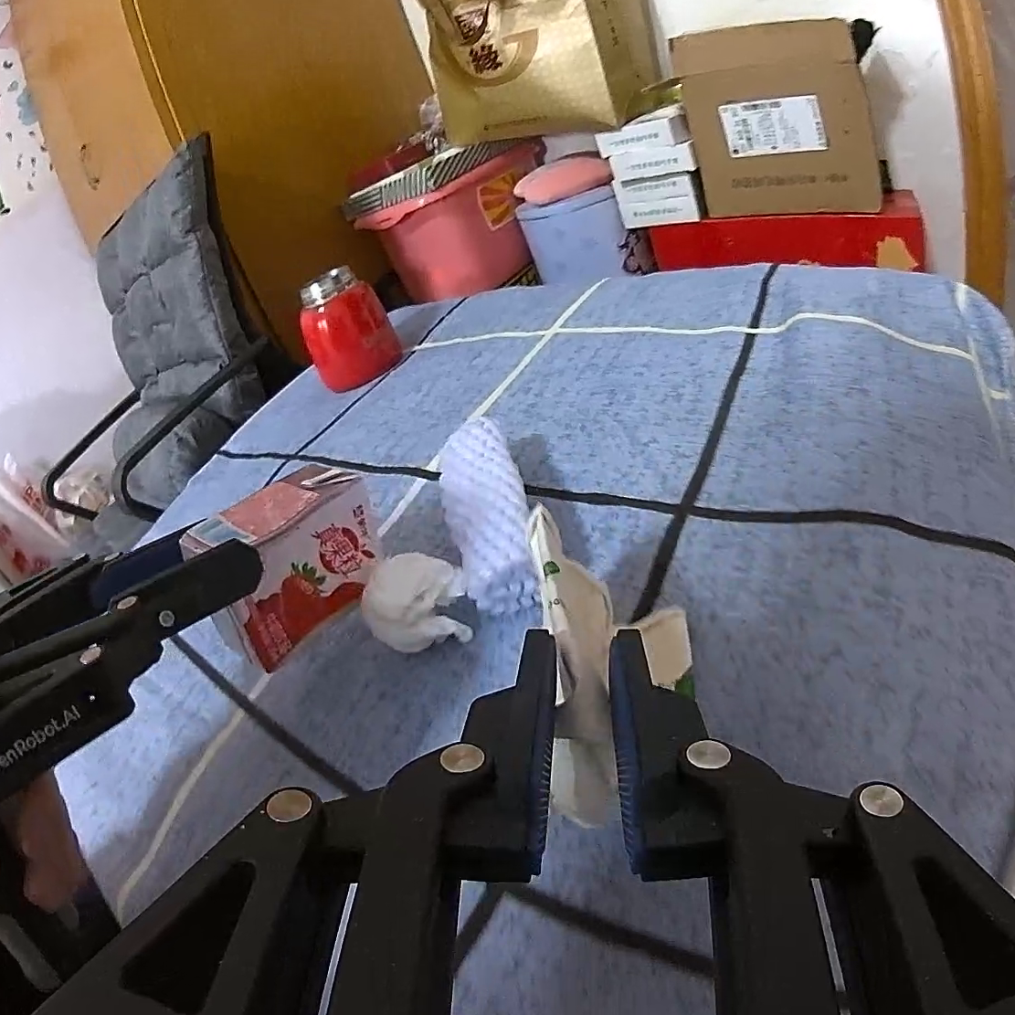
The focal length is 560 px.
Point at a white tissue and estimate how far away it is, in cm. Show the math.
Location: (405, 593)
Endpoints: (403, 554), (422, 650)
Apparent size = √((422 − 403)² + (650 − 554)²) = 98 px
True size ≈ 3.6 cm
Distance = focal length × true size ÷ apparent size = 560 × 3.6 ÷ 98 = 20.6 cm
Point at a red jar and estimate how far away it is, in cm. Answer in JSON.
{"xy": [354, 345], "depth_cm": 45.2}
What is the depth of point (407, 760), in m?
0.182
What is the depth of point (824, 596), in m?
0.180
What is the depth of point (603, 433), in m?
0.297
